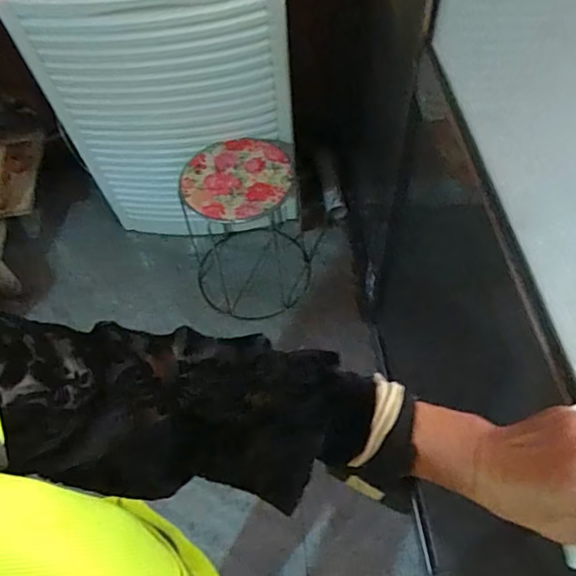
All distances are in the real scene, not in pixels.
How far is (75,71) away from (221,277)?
0.81 m

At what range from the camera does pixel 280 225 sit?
72.58 inches

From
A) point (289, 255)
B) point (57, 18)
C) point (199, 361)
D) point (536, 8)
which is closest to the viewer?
point (199, 361)

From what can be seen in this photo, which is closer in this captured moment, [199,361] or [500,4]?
[199,361]

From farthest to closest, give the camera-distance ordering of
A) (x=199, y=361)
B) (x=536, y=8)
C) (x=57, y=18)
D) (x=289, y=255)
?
(x=289, y=255) > (x=536, y=8) > (x=57, y=18) > (x=199, y=361)

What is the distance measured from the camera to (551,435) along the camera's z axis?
330 millimetres

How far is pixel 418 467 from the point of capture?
1.182 ft

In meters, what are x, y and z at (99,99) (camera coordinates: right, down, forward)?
(-0.481, -0.481, 1.327)

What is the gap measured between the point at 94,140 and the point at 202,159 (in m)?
0.33

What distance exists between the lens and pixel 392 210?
1667 millimetres

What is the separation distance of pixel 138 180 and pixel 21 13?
0.55m

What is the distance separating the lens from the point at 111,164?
1.54 meters

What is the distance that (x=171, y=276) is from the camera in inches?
75.12

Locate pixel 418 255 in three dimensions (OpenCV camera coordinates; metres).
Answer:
(0.420, -0.106, 1.677)

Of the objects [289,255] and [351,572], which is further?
[289,255]

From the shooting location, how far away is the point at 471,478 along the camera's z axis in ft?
1.15

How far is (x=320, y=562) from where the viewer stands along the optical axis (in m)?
1.20

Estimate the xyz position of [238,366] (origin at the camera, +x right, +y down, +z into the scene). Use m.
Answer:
(-0.033, 0.052, 0.349)

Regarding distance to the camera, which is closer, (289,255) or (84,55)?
(84,55)

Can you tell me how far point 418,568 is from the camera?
1.15 meters

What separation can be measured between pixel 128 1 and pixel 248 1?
0.27 metres

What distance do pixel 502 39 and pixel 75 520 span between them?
1478mm

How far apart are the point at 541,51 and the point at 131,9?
41.57 inches
